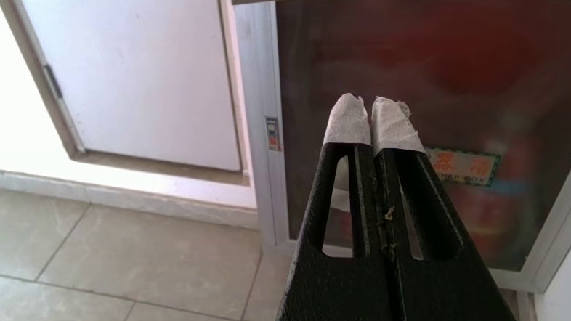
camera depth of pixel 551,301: 104 centimetres
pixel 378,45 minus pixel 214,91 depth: -45 centimetres
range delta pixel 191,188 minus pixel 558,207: 55 centimetres
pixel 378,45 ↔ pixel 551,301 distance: 74 centimetres
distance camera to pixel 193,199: 149 centimetres
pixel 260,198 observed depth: 111 centimetres
